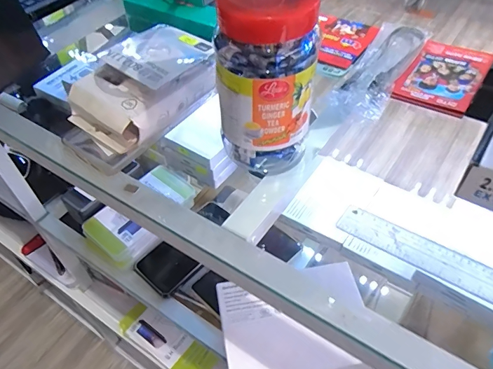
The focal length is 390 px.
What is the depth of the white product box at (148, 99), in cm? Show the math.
Endpoints: (70, 148), (200, 38)
Real span ≈ 16.7 cm
Span in pixels = √((200 − 70)² + (148 − 38)²) = 170 px
Distance from the camera = focal length × real span / span in pixels = 390 × 16.7 / 170 = 38.3 cm
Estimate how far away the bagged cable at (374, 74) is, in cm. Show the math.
Endpoints: (401, 25), (341, 122)
Real span ≈ 12.0 cm
Span in pixels = √((401 − 341)² + (122 − 25)²) = 114 px
Distance from the camera = focal length × real span / span in pixels = 390 × 12.0 / 114 = 41.1 cm
